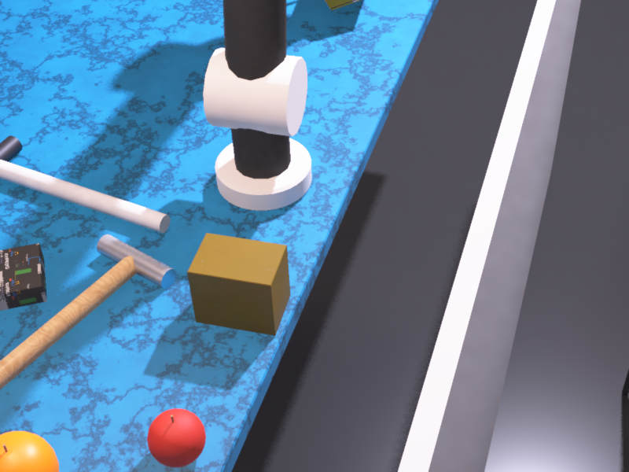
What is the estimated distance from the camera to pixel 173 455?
37.95 inches

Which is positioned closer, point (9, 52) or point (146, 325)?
point (146, 325)

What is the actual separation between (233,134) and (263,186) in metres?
0.078

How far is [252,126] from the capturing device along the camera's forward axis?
3.961 feet

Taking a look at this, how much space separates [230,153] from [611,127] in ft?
5.455

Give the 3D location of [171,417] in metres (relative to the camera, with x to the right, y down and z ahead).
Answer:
(-0.143, 0.181, 0.965)

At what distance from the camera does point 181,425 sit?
3.180ft

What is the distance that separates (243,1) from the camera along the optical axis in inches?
44.30

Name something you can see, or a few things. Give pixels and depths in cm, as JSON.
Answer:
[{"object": "box", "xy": [240, 283], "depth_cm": 107.5}]

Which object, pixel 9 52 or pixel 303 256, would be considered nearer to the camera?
pixel 303 256

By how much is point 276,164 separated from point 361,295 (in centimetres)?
101.8

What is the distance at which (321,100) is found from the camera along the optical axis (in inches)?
57.58

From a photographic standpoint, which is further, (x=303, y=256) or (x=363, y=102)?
(x=363, y=102)

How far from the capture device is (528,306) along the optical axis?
7.227ft

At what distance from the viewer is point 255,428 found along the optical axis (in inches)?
78.06

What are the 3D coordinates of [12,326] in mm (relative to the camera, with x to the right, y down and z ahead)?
(-358, 108, 1147)

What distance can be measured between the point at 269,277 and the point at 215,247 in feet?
0.267

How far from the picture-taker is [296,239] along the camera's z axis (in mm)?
1241
